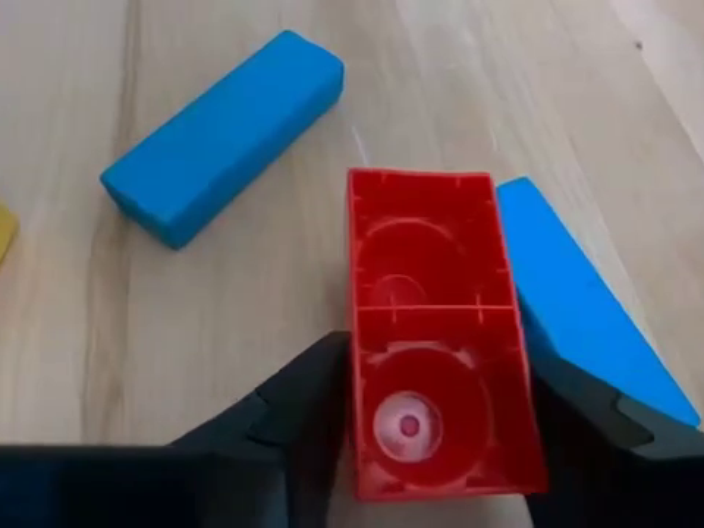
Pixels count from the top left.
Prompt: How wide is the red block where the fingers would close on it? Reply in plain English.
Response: My estimate is 1.2 inches.

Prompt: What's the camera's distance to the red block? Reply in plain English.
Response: About 3.5 inches.

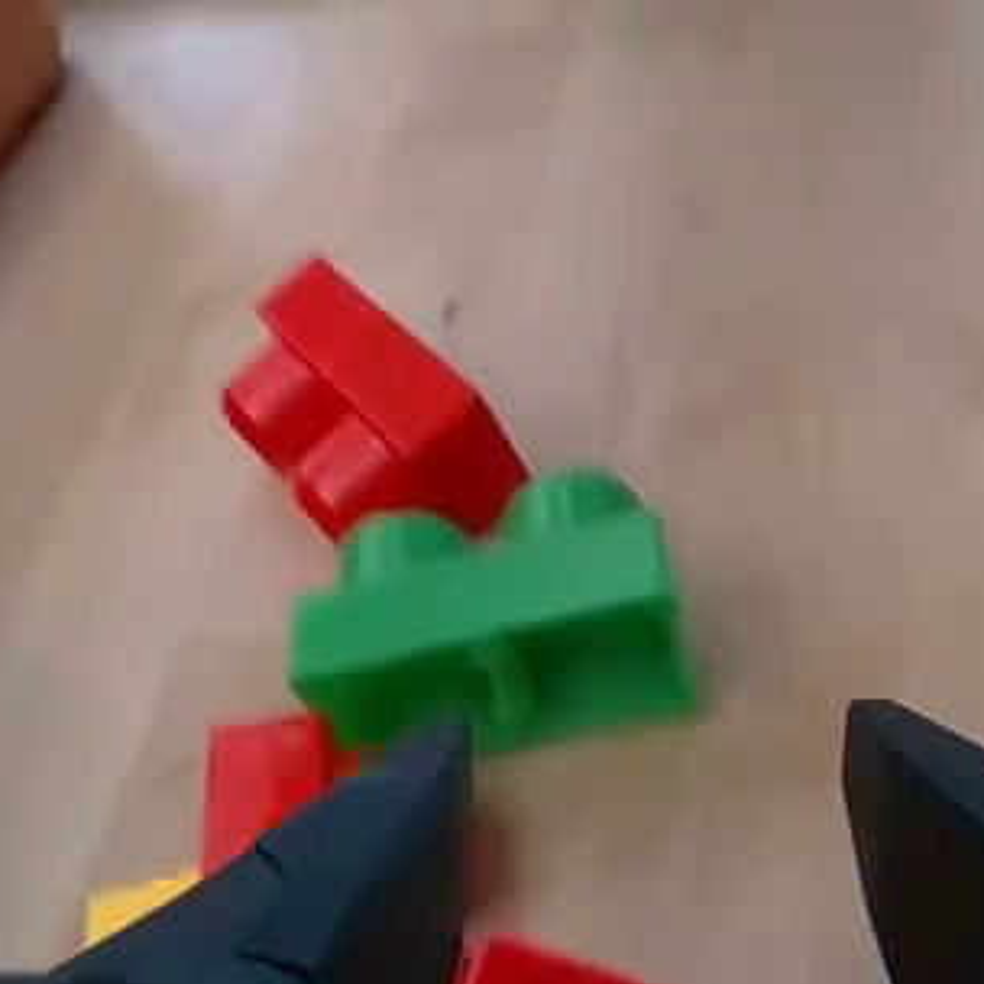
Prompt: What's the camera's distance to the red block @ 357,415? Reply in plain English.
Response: About 7.9 inches.

